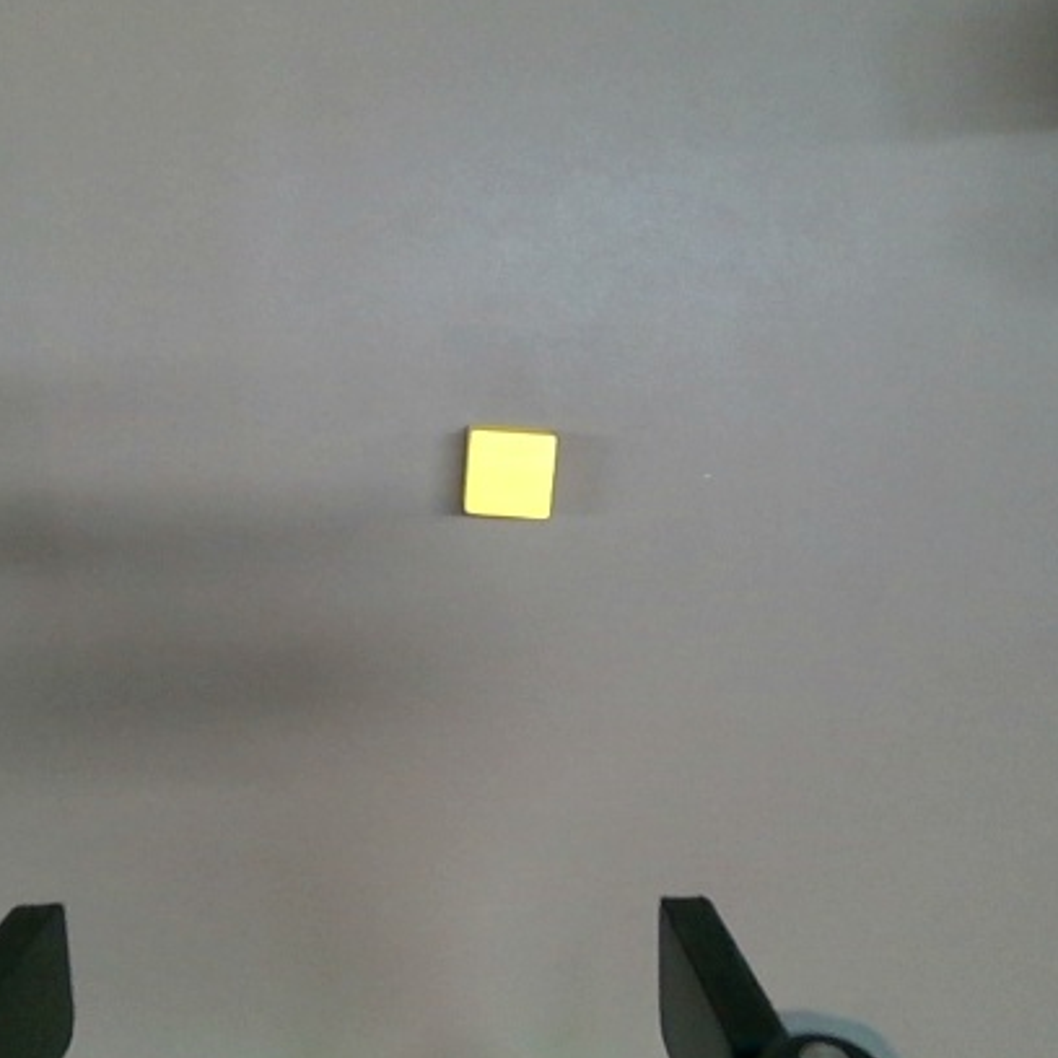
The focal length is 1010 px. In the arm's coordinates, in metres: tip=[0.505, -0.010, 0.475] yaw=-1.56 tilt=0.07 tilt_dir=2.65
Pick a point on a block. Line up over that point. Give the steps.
Block: pixel (509, 478)
Going straight down, the gripper lands at: (432, 514)
Gap right in the picture ≈ 0.046 m
Gap up in the picture ≈ 0.027 m
Picture right, in the arm's axes = (cos(yaw), sin(yaw)) = (cos(-1.56), sin(-1.56)) = (0.011, -1.000)
Picture up, in the arm's axes = (-sin(yaw), cos(yaw)) = (1.000, 0.011)
Move = gap right * picture right + gap up * picture up = 0.046 * (0.011, -1.000) + 0.027 * (1.000, 0.011) = (0.028, -0.046) m
New position = tip + move = (0.505, -0.010) + (0.028, -0.046) = (0.533, -0.056) m
Length of the move = sqrt(0.028^2 + (-0.046)^2) = 0.054 m
Lined up before the move (within 0.02 m)? 0.054 >= 0.02, so no
